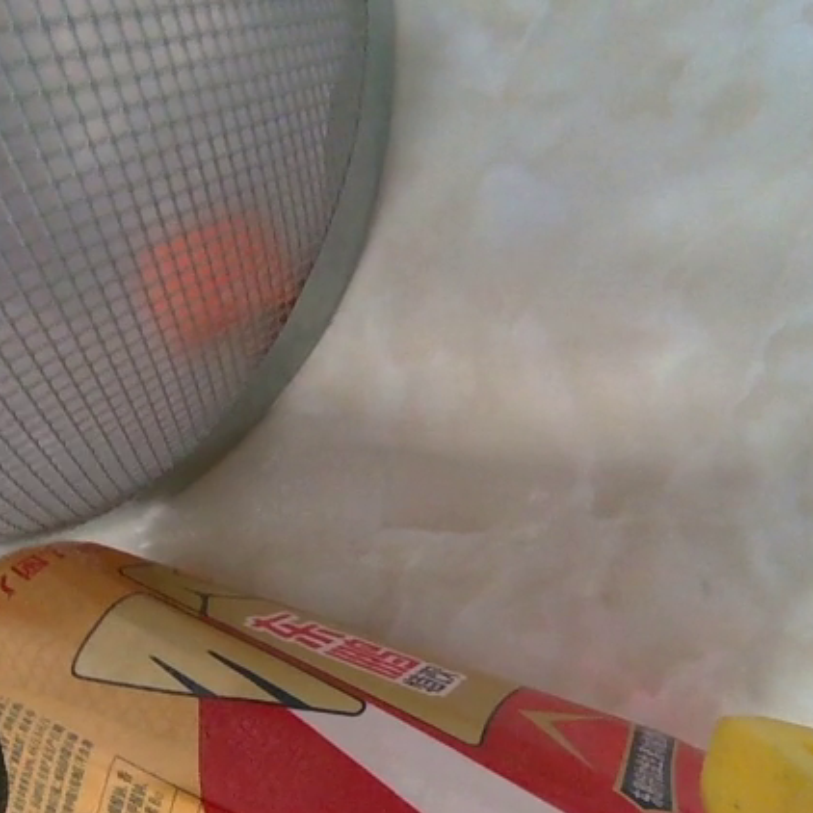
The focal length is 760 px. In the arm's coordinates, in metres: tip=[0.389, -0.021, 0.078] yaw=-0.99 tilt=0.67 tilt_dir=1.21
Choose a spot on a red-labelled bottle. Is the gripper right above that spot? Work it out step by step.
Red-labelled bottle: at (216, 754)
Going straight down, the gripper lands at: (389, 733)
Offset right in the picture ≈ -0.024 m
Offset up in the picture ≈ -0.004 m
Picture right, in the arm's axes = (cos(yaw), sin(yaw)) = (cos(-0.99), sin(-0.99)) = (0.549, -0.836)
Picture up, in the arm's axes = (-sin(yaw), cos(yaw)) = (0.836, 0.549)
Move = offset right × picture right + offset up × picture up = -0.024 × (0.549, -0.836) + (-0.004) × (0.836, 0.549) = (-0.017, 0.018) m
Goal = tip + move = (0.389, -0.021) + (-0.017, 0.018) = (0.372, -0.003) m
Distance to move = √((-0.017)² + 0.018²) = 0.025 m
Lined up (within 0.02 m)? 0.025 ≥ 0.02, so no
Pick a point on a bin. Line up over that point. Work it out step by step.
Bin: at (24, 253)
Going straight down, the gripper lands at: (389, 733)
Offset right in the picture ≈ -0.038 m
Offset up in the picture ≈ 0.063 m
Picture right, in the arm's axes = (cos(yaw), sin(yaw)) = (cos(-0.99), sin(-0.99)) = (0.549, -0.836)
Picture up, in the arm's axes = (-sin(yaw), cos(yaw)) = (0.836, 0.549)
Move = offset right × picture right + offset up × picture up = -0.038 × (0.549, -0.836) + 0.063 × (0.836, 0.549) = (0.032, 0.066) m
Goal = tip + move = (0.389, -0.021) + (0.032, 0.066) = (0.421, 0.045) m
Distance to move = √(0.032² + 0.066²) = 0.073 m
Lined up before moving (within 0.02 m)? 0.073 ≥ 0.02, so no
